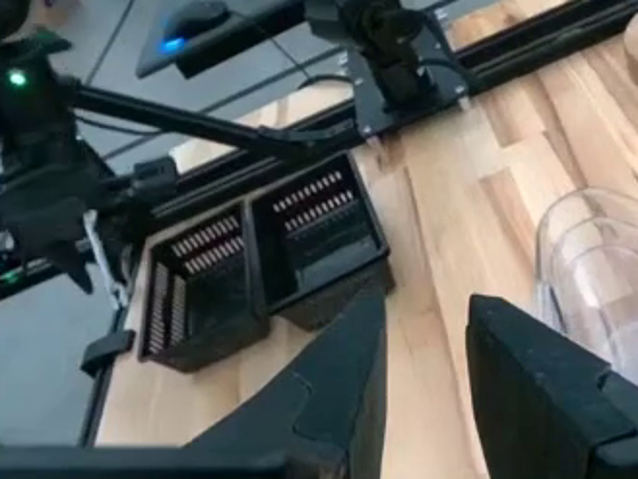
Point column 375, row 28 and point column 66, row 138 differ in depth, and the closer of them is point column 66, row 138.
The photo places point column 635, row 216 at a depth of 46.7 cm.
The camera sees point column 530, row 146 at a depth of 57.5 cm.
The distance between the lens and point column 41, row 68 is 47.8 cm.
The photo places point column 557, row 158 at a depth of 54.9 cm.
